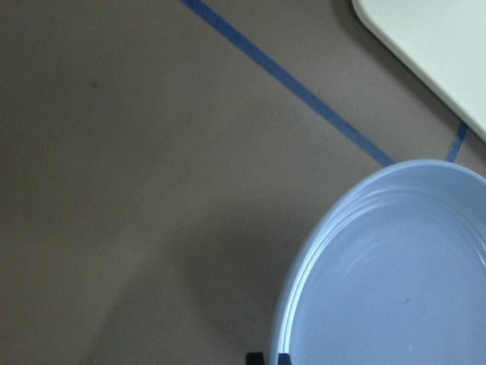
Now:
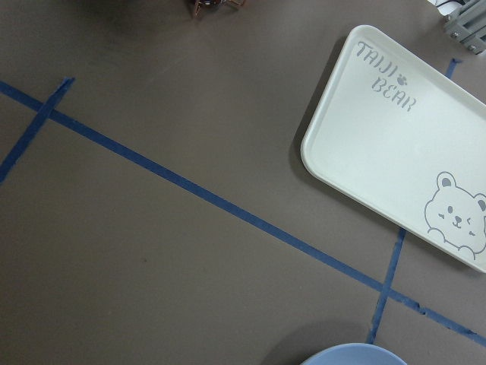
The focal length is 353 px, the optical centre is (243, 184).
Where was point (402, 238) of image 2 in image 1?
[461, 137]
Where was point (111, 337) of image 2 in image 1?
[24, 189]
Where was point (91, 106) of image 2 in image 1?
out of view
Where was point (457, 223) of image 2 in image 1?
out of view
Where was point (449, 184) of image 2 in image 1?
out of view
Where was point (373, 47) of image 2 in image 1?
out of view
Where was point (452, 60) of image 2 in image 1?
out of view
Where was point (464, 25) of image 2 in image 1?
out of view
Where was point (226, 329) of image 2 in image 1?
[214, 211]
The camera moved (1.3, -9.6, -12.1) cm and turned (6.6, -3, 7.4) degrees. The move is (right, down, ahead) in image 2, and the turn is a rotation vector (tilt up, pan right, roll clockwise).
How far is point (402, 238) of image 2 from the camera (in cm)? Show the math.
Same point in image 1: (461, 137)
Lens distortion: small
Without the rotation = (461, 137) rotated by (-6.6, 3, -7.4) degrees = (479, 148)
Disparity in y = 148 - 238 = -90 px
Pixels from centre = 148 - 184 = -36 px
Depth = (focal length * move down - pixels from centre * move ahead) / disparity = (353 * (-9.6) - (-36) * (-12.1)) / (-90) = (-3388.8 - 435.6) / (-90) = -3824.4 / (-90) = 42.5 cm
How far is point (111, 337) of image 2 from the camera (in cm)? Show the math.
Same point in image 1: (24, 189)
Lens distortion: small
Without the rotation = (24, 189) rotated by (-6.6, 3, -7.4) degrees = (51, 256)
Disparity in y = 256 - 337 = -81 px
Pixels from centre = 256 - 184 = 72 px
Depth = (focal length * move down - pixels from centre * move ahead) / disparity = (353 * (-9.6) - 72 * (-12.1)) / (-81) = (-3388.8 - (-871.2)) / (-81) = -2517.6 / (-81) = 31.1 cm
